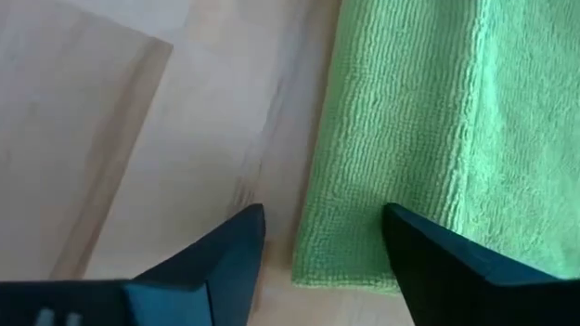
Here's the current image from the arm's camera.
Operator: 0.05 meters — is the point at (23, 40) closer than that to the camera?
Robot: no
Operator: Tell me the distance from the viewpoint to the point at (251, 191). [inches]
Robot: 4.3 inches
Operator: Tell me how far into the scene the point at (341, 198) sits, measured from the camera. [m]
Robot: 0.107 meters
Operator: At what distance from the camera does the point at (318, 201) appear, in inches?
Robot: 4.2 inches
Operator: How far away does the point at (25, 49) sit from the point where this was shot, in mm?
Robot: 96 millimeters
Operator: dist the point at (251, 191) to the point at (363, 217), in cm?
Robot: 4.1 centimeters
